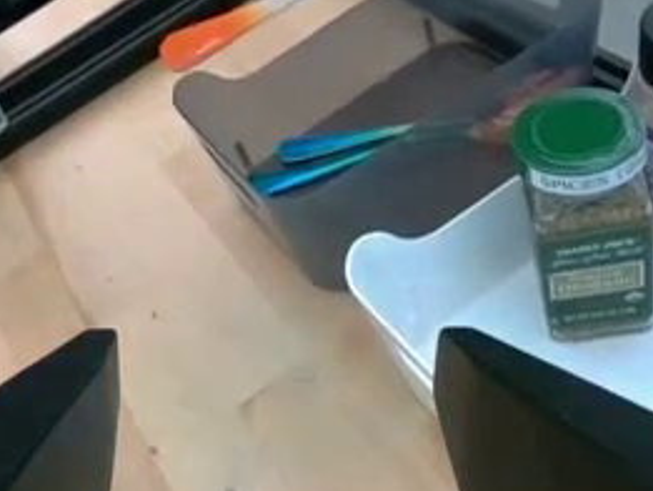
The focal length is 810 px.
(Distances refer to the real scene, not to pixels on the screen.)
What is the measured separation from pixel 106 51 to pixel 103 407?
0.571 meters

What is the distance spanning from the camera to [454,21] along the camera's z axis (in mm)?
523

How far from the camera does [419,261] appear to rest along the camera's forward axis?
0.363 m

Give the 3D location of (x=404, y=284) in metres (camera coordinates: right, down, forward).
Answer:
(0.032, 0.017, 0.363)

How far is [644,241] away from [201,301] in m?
0.228

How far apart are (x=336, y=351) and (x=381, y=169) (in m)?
0.093

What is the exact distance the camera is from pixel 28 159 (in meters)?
0.582

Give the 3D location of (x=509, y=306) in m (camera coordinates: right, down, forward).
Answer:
(0.082, 0.028, 0.391)

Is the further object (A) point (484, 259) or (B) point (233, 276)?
(B) point (233, 276)

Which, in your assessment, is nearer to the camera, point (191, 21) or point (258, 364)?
point (258, 364)

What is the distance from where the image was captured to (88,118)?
59.3 centimetres

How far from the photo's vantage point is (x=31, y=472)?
0.067 m

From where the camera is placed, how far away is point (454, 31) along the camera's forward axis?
530mm

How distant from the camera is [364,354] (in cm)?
40.3

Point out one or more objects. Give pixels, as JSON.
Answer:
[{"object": "grey bin", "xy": [444, 93]}]

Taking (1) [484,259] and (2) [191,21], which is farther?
(2) [191,21]

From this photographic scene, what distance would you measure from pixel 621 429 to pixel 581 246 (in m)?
0.255

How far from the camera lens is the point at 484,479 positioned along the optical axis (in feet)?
0.317
